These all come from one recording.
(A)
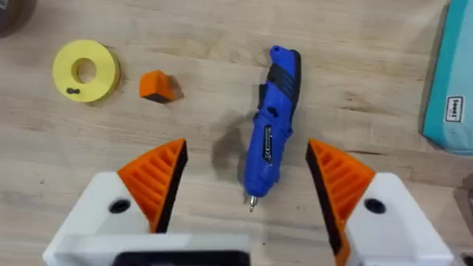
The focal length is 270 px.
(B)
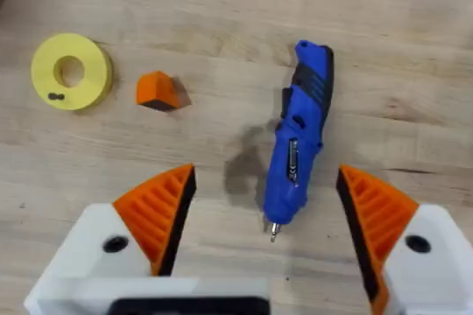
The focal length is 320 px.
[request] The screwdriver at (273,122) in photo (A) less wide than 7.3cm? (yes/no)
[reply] yes
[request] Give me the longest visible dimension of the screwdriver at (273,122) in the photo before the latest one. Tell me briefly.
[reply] close to 20.1cm
